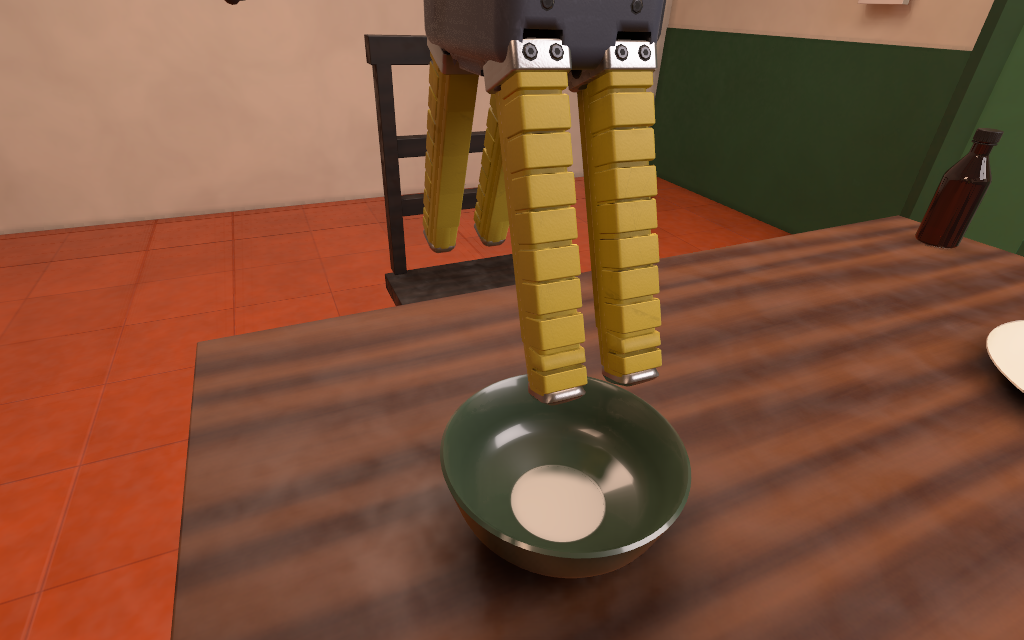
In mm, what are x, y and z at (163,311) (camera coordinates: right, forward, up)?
(-1318, 1968, 32)

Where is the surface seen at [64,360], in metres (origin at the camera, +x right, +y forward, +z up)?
(-1.452, 1.688, -0.131)

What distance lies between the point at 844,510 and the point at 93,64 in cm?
318.9

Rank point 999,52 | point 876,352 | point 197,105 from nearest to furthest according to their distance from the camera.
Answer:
point 876,352 < point 999,52 < point 197,105

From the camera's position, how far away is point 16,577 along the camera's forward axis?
41.91 inches

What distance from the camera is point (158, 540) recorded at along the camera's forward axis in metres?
1.15

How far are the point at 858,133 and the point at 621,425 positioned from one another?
9.239 ft

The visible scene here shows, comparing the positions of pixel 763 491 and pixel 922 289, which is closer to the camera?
pixel 763 491

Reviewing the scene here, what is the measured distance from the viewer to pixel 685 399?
0.44m

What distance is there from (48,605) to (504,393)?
1.23m

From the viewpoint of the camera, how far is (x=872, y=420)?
42.3cm

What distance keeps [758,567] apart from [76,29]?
10.431 feet

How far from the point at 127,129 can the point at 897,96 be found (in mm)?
3577

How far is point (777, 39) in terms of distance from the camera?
2.76 metres

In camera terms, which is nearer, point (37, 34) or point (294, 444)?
point (294, 444)

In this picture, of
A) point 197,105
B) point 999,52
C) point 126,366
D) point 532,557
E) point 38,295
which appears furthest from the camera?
point 197,105

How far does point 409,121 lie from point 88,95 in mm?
1508

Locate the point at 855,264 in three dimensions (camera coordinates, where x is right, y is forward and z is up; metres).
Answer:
(0.456, 0.691, 0.074)

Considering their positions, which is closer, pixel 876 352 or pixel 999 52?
pixel 876 352

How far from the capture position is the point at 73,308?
1.96 m

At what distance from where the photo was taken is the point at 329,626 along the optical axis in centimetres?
26.9

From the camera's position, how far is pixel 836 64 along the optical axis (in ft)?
8.25

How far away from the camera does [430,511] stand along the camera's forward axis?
33.2cm
